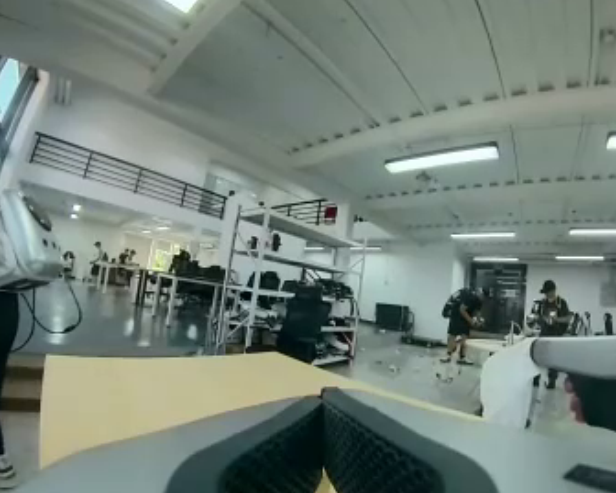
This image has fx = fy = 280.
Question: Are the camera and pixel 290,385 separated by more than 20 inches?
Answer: yes

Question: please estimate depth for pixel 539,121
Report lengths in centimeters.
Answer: Maybe 178 centimeters.

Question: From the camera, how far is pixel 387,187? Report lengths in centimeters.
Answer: Maybe 415 centimeters.

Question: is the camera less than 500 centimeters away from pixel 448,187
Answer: yes

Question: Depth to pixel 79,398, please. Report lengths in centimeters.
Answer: 50 centimeters or so.

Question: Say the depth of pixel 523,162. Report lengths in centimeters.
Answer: I'd say 269 centimeters.

